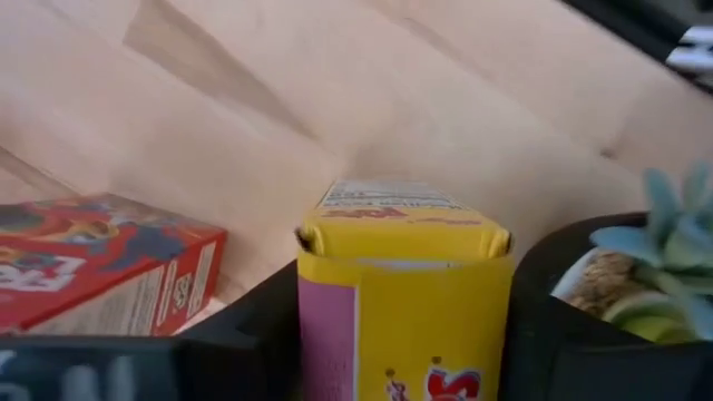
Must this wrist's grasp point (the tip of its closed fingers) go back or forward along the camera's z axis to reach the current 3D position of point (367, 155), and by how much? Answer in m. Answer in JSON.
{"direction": "forward", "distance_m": 0.087}

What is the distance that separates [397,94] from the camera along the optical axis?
193 millimetres

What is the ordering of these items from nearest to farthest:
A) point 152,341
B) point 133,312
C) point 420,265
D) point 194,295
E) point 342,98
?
point 152,341 → point 420,265 → point 133,312 → point 194,295 → point 342,98

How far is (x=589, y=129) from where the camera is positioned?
0.624 feet

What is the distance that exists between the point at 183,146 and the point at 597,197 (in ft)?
0.751

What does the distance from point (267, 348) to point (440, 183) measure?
0.155 meters

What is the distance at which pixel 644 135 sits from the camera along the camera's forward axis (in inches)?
7.46

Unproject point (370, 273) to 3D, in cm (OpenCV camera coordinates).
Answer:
(0.2, 1.4, 7.0)

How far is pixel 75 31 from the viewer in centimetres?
19.8

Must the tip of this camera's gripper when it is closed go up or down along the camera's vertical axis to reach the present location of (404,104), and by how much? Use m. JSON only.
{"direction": "up", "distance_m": 0.072}

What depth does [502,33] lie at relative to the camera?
18.8 centimetres

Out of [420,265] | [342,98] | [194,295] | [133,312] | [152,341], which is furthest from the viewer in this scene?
[342,98]

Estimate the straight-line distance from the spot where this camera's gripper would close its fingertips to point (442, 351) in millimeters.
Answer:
38

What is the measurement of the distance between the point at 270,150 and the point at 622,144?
189 mm

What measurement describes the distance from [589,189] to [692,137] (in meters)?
0.059

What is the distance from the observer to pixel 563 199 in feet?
0.635

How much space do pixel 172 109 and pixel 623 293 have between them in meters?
0.228

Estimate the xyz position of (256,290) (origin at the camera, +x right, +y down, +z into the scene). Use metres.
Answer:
(-0.021, 0.018, 0.075)

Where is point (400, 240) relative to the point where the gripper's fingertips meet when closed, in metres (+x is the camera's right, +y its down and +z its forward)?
(-0.001, -0.011, -0.033)

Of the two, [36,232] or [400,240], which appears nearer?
[400,240]

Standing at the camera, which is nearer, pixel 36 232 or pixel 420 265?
pixel 420 265

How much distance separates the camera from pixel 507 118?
192 millimetres

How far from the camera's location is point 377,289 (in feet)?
0.233

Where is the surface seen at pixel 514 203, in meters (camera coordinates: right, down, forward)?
(0.084, 0.000, 0.195)

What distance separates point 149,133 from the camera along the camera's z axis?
0.201m

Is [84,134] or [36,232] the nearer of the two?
[36,232]

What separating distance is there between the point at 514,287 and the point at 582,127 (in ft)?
0.502
